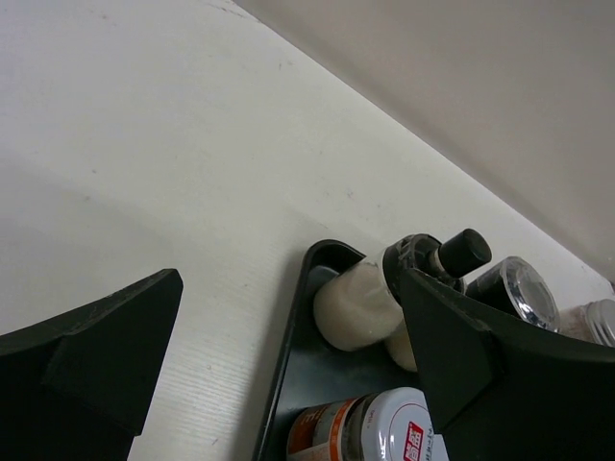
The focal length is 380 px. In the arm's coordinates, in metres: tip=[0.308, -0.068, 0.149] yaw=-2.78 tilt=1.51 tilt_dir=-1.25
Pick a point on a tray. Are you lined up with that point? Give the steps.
Tray: at (317, 374)
Spot straight below the gripper: (177, 363)
Gap right in the image ≈ 0.110 m
Gap up in the image ≈ 0.010 m (measured in the arm's xy plane; from this camera angle, the point appears below the landing spot)
Image right, in the arm's axes = (cos(yaw), sin(yaw)) = (cos(-2.78), sin(-2.78)) = (-0.935, -0.354)
Image up, in the arm's axes = (-sin(yaw), cos(yaw)) = (0.354, -0.935)
Move = gap right × image right + gap up × image up = 0.110 × (-0.935, -0.354) + 0.010 × (0.354, -0.935) = (-0.099, -0.048) m
New position = tip + move = (0.308, -0.068) + (-0.099, -0.048) = (0.209, -0.116) m
Length of the move = √((-0.099)² + (-0.048)²) = 0.110 m
Lined up (within 0.02 m)? 0.110 ≥ 0.02, so no
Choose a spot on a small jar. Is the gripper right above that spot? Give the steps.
Small jar: at (385, 426)
Spot straight below the gripper: (177, 363)
Gap right in the image ≈ 0.087 m
Gap up in the image ≈ -0.041 m
Image right, in the arm's axes = (cos(yaw), sin(yaw)) = (cos(-2.78), sin(-2.78)) = (-0.935, -0.354)
Image up, in the arm's axes = (-sin(yaw), cos(yaw)) = (0.354, -0.935)
Move = gap right × image right + gap up × image up = 0.087 × (-0.935, -0.354) + (-0.041) × (0.354, -0.935) = (-0.096, 0.008) m
New position = tip + move = (0.308, -0.068) + (-0.096, 0.008) = (0.212, -0.060) m
Length of the move = √((-0.096)² + 0.008²) = 0.096 m
Lined up (within 0.02 m)? 0.096 ≥ 0.02, so no
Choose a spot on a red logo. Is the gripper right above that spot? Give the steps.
Red logo: at (415, 432)
Spot straight below the gripper: (177, 363)
Gap right in the image ≈ 0.108 m
Gap up in the image ≈ -0.043 m
Image right, in the arm's axes = (cos(yaw), sin(yaw)) = (cos(-2.78), sin(-2.78)) = (-0.935, -0.354)
Image up, in the arm's axes = (-sin(yaw), cos(yaw)) = (0.354, -0.935)
Move = gap right × image right + gap up × image up = 0.108 × (-0.935, -0.354) + (-0.043) × (0.354, -0.935) = (-0.116, 0.002) m
New position = tip + move = (0.308, -0.068) + (-0.116, 0.002) = (0.192, -0.066) m
Length of the move = √((-0.116)² + 0.002²) = 0.116 m
Lined up (within 0.02 m)? 0.116 ≥ 0.02, so no
